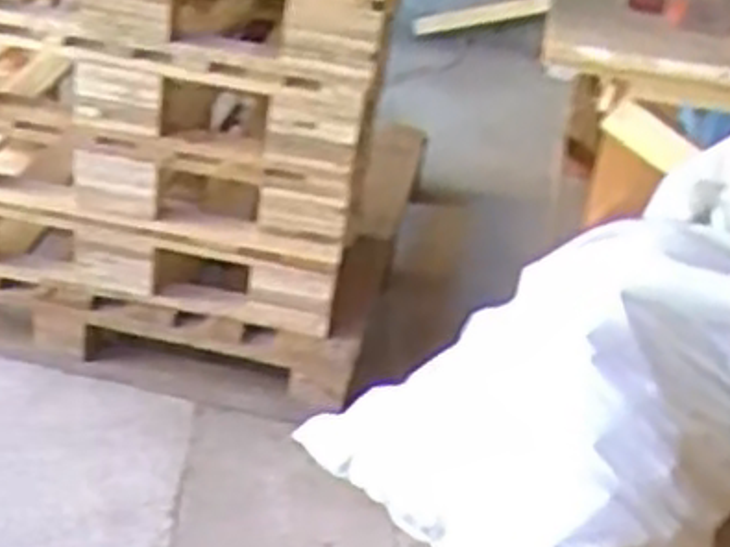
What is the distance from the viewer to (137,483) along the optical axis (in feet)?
5.272

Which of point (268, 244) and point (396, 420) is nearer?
point (396, 420)

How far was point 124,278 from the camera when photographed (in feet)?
5.933

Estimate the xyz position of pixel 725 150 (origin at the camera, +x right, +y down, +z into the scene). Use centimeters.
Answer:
(43.5, -14.7, 147.7)

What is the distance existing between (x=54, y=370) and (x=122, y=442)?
22.2 cm

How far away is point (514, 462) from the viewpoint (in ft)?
4.566

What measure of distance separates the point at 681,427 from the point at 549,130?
1.606 meters

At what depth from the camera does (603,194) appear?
1.655 meters

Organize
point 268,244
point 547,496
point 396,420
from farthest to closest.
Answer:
point 268,244, point 396,420, point 547,496

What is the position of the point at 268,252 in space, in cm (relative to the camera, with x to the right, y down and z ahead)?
(-14.4, -3.2, 175.6)

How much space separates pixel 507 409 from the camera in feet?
4.653

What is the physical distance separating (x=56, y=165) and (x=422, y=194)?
1.020m

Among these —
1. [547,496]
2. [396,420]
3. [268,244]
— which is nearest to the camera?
[547,496]

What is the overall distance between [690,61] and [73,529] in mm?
992

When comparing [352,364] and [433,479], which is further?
[352,364]

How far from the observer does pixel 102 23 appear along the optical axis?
169.5 centimetres

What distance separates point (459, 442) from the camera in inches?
56.85

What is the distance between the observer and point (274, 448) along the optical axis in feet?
5.566

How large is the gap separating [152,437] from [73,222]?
36.0 centimetres

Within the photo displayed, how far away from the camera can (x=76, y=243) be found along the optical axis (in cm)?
184.4

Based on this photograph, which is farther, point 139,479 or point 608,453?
point 139,479

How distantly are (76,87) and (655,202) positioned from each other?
34.14 inches

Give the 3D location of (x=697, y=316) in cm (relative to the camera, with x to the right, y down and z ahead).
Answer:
(38.7, 5.2, 140.9)
